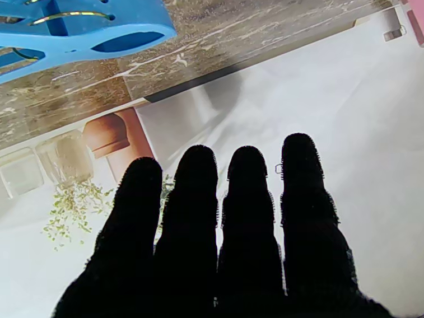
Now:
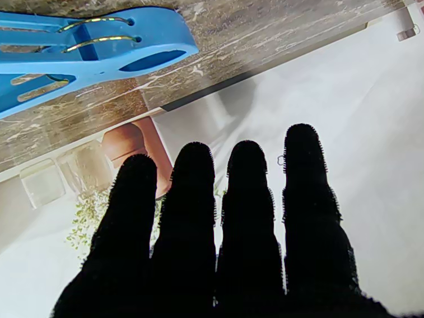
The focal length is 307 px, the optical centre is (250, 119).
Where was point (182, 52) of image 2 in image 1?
[160, 35]
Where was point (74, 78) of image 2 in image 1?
[43, 54]
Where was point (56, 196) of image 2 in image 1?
[34, 185]
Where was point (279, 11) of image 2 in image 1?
[264, 1]
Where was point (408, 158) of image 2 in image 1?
[391, 157]
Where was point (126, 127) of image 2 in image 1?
[108, 118]
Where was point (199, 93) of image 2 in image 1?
[184, 85]
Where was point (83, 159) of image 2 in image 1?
[63, 149]
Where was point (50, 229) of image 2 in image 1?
[27, 219]
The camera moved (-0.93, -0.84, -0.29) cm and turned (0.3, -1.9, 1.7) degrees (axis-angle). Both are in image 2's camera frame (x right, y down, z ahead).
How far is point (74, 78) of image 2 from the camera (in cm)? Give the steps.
In image 1: (43, 54)
Lens distortion: small
With the camera's turn undone = (43, 54) rotated by (-0.3, 1.9, -1.7) degrees = (56, 63)
Parallax in x = 56 - 74 = -18 px
Pixels from centre = 56 - 250 = -194 px
Depth = (focal length * move right - pixels from centre * move ahead) / parallax = (307 * (-0.93) - (-194) * (-0.29)) / (-18) = (-285.51 - 56.26) / (-18) = -341.77 / (-18) = 19.0 cm
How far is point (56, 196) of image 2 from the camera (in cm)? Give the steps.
In image 1: (34, 185)
Lens distortion: small
With the camera's turn undone = (34, 185) rotated by (-0.3, 1.9, -1.7) degrees = (51, 191)
Parallax in x = 51 - 56 = -5 px, too small to triangulate
Estimated depth ≈ 58.0 cm
